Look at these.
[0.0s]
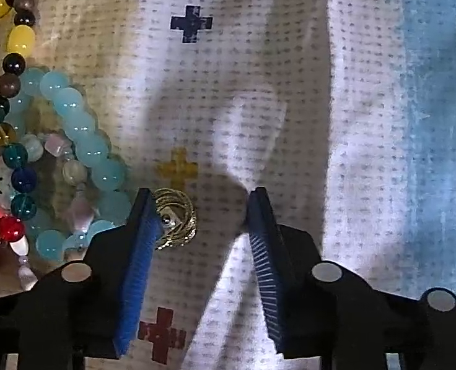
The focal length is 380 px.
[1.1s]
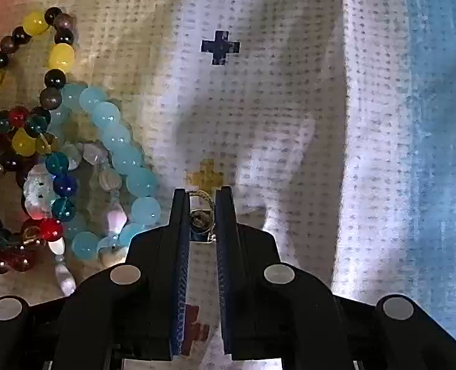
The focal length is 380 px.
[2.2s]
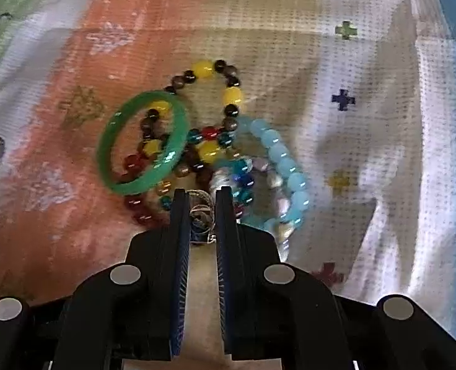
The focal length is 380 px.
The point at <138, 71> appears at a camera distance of 27.4 centimeters.
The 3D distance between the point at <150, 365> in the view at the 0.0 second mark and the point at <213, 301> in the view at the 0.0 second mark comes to 3.3 centimeters.
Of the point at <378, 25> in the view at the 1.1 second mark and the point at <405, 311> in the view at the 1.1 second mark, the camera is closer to the point at <405, 311> in the view at the 1.1 second mark.
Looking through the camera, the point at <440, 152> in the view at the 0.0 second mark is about 12.0 centimeters away.
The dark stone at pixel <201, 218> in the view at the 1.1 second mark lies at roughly 13.4 centimeters from the camera.
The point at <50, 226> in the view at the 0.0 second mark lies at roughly 13.0 centimeters from the camera.
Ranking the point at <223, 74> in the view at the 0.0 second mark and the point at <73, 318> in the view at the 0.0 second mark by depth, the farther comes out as the point at <223, 74> in the view at the 0.0 second mark.
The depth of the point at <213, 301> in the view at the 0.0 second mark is 11.9 centimeters.
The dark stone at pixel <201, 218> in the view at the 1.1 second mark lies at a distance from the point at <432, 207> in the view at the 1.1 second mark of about 8.8 centimeters.
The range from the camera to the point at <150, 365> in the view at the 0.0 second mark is 11.9 centimeters.
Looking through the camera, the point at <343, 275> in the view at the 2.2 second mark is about 20.0 centimeters away.
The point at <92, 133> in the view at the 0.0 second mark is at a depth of 12.9 centimeters.
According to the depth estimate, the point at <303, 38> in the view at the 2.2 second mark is 25.5 centimeters from the camera.
